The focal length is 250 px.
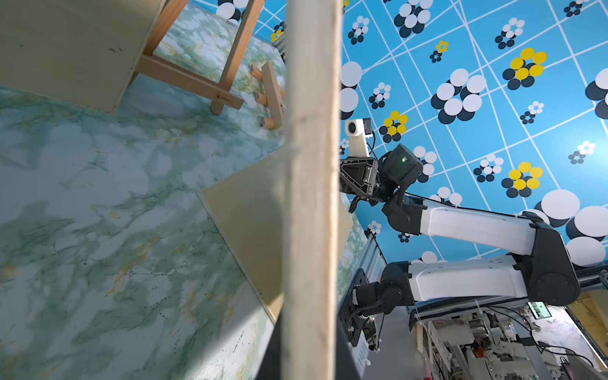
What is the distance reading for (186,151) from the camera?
0.388 m

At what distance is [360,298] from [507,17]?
0.764m

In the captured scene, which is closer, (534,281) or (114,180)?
(114,180)

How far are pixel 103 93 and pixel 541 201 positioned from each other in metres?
0.951

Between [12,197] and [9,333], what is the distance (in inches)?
4.02

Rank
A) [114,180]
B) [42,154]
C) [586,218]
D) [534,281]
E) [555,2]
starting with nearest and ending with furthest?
[42,154] → [114,180] → [534,281] → [555,2] → [586,218]

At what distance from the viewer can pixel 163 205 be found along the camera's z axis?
32.7 centimetres

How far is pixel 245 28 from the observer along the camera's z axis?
387mm

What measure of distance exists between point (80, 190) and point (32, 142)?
0.190 feet

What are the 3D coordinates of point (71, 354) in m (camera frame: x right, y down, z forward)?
(-0.195, 0.128, 0.218)

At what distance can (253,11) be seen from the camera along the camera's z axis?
1.222 ft

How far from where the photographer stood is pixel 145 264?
28.6 cm

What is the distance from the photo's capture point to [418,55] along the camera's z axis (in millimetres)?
735

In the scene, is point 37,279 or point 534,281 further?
point 534,281

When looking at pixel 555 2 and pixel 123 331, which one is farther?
pixel 555 2

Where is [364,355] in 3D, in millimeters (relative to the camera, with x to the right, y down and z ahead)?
(136, 345, 588)

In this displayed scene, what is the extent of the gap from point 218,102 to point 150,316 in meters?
0.312

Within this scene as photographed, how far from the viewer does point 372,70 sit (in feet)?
2.639

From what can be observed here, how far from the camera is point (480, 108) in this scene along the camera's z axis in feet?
2.272

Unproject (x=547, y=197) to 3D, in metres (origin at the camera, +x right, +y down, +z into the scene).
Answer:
(0.646, 0.019, 0.670)

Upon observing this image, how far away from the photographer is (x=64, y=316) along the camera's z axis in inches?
8.70

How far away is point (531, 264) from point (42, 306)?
2.109 feet

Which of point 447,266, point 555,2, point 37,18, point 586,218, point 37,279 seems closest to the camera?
point 37,18
